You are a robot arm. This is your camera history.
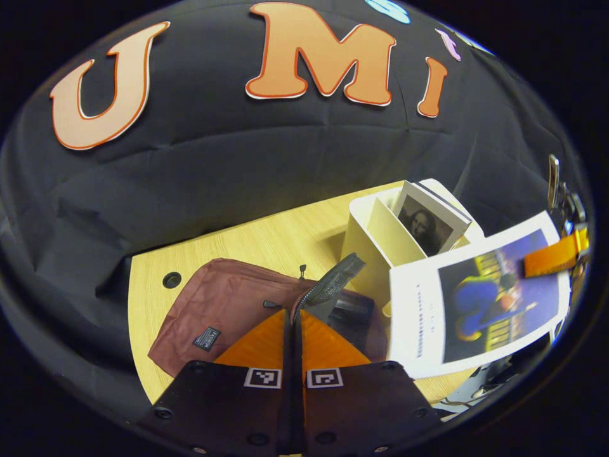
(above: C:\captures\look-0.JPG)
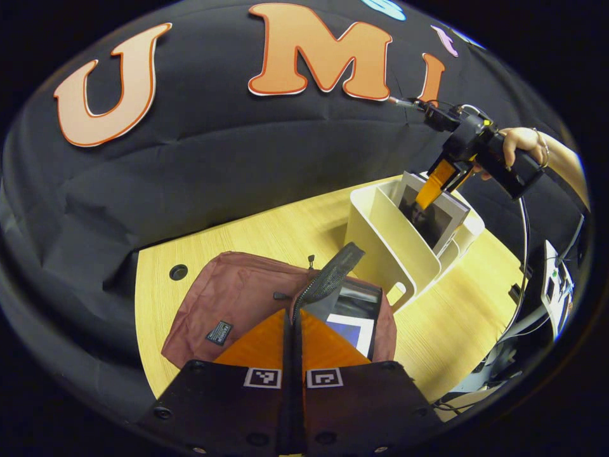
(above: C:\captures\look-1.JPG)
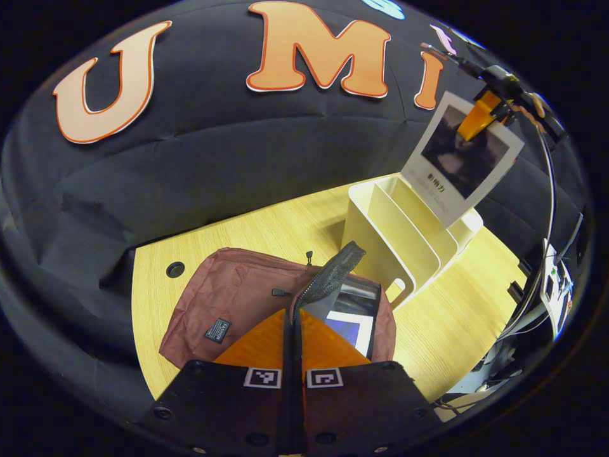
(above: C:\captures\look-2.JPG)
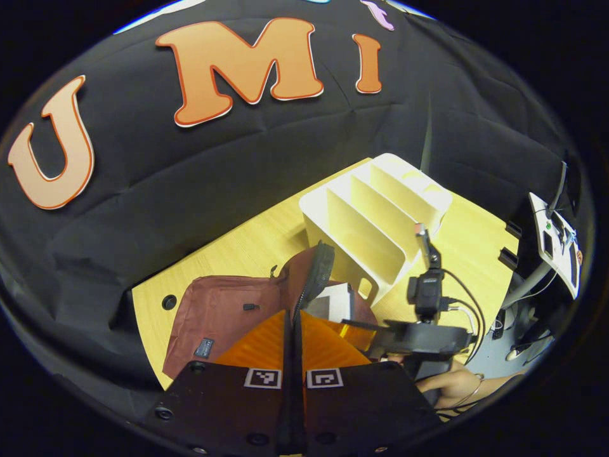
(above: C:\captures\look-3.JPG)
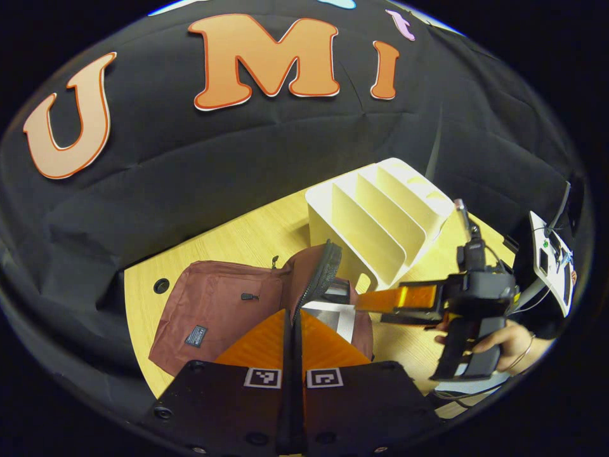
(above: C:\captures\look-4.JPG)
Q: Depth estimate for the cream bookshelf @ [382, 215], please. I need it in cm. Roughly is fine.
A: Roughly 49 centimetres
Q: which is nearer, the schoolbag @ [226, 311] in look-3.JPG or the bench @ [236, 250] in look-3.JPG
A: The schoolbag
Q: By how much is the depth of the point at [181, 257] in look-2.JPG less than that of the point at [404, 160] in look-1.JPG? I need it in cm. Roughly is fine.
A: 22 centimetres
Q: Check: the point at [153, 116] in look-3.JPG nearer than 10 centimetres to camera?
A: No
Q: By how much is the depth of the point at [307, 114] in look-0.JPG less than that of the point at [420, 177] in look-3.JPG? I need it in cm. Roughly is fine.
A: 10 centimetres
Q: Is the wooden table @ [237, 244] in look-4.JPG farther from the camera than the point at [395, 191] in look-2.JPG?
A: Yes
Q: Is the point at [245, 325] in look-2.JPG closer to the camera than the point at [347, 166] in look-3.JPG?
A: Yes
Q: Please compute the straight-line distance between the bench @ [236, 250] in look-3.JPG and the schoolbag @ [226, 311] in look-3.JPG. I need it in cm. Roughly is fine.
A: Roughly 27 centimetres
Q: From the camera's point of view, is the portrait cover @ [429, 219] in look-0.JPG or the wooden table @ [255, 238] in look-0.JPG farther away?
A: The wooden table
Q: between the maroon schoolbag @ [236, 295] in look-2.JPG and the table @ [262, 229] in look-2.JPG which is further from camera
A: The table
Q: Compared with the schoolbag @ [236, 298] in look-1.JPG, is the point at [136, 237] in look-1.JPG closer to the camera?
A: No
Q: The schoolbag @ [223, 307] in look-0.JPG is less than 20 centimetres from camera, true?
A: No
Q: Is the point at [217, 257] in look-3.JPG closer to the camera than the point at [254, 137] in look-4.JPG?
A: No
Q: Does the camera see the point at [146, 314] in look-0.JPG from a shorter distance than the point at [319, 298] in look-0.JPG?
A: No
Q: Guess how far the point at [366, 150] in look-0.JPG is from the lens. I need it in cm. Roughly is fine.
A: Roughly 55 centimetres
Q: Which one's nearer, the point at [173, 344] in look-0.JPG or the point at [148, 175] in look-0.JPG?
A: The point at [173, 344] in look-0.JPG
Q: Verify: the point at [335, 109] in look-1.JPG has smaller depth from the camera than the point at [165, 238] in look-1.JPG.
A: Yes
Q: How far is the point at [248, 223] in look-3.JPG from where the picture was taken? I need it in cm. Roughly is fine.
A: Roughly 66 centimetres
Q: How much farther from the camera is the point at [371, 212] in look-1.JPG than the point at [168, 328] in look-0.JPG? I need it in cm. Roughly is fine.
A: 24 centimetres
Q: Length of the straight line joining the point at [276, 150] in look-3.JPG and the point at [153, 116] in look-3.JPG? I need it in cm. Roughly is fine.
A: Roughly 34 centimetres
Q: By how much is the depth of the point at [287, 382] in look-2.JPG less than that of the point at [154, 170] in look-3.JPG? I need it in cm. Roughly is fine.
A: 27 centimetres
